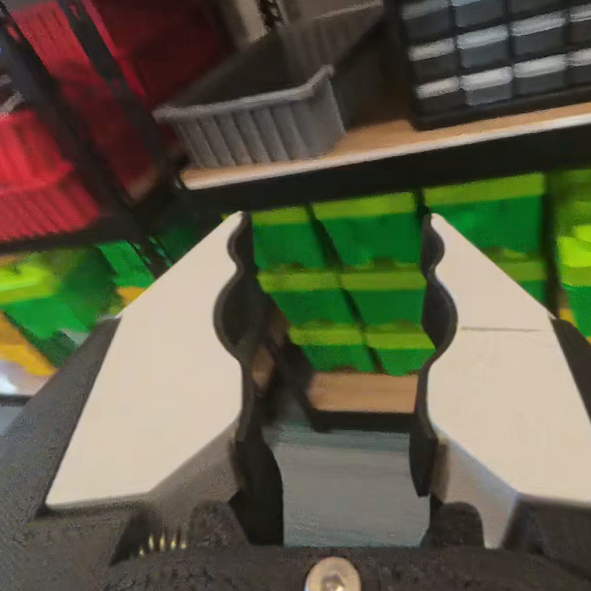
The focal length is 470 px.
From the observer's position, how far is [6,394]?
1.61 m

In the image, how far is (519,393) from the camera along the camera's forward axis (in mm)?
75

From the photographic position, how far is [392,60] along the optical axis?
818 mm

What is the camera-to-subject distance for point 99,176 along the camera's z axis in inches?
31.21

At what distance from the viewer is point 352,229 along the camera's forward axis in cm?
81.8

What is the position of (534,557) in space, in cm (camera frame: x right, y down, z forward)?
(3.0, 3.2, 5.8)

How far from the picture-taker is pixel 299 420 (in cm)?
121.6

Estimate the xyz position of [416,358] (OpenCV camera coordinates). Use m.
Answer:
(0.272, 0.131, 1.020)

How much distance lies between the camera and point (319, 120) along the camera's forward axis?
2.031 feet

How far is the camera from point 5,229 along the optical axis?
2.963 feet

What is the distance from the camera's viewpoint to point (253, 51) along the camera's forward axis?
2.846 ft
